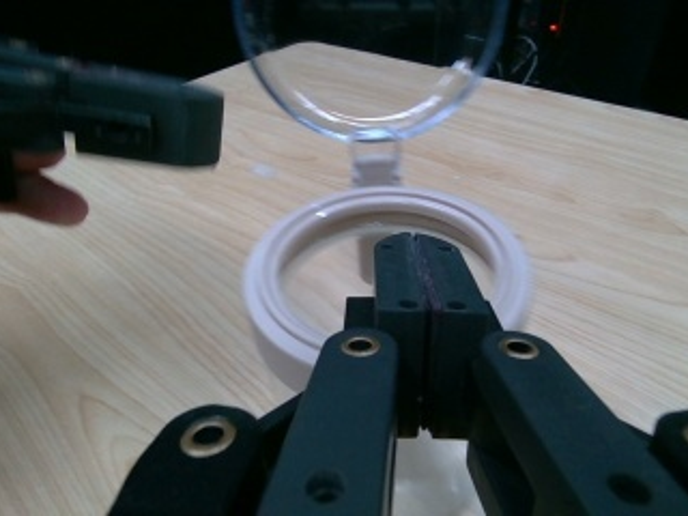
Tell me the distance between the camera and the point at (611,209). Use mm. A rough figure will do. Spell it out. Two hundred ninety-two millimetres
What is the distance between the camera and the point at (676,153), in mm? A rough figure will do. Spell it out. Three hundred forty millimetres
Report the depth value at the point at (611,250). Use mm. A rough figure will do. Spell it out. Two hundred sixty-two millimetres
